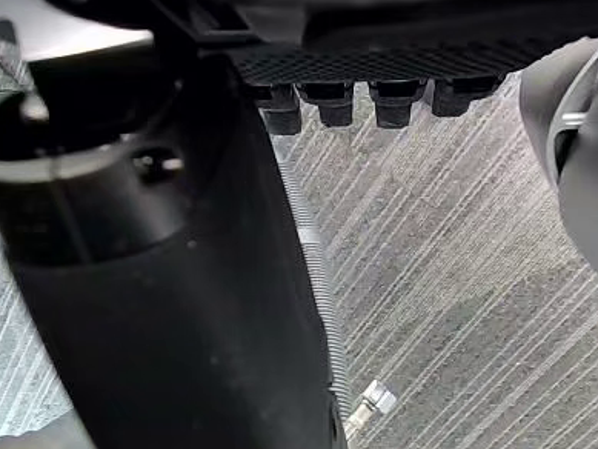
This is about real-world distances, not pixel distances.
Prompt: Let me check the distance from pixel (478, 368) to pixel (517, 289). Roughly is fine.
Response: Approximately 13 cm.

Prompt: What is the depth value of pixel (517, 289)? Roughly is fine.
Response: Approximately 61 cm.

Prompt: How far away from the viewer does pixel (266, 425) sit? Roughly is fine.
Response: Approximately 7 cm.

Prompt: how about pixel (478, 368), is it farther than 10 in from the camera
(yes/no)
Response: Yes.

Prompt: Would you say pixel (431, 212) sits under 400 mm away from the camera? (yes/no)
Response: No.

